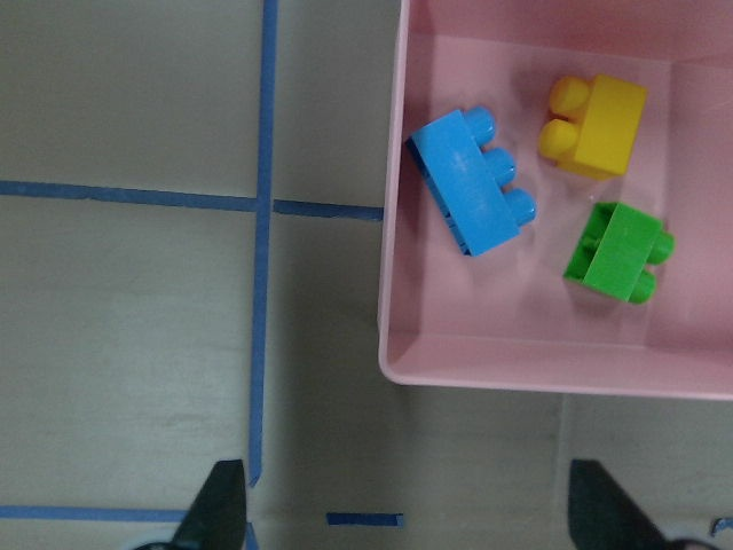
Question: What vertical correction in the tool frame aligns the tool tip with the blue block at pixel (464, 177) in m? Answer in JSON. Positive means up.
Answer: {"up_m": 0.104}

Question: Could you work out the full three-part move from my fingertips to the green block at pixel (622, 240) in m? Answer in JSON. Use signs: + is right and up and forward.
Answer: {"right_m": 0.165, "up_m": 0.061, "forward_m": 0.219}

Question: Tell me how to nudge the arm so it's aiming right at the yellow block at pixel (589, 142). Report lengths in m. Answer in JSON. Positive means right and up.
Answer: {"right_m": 0.137, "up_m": 0.127}

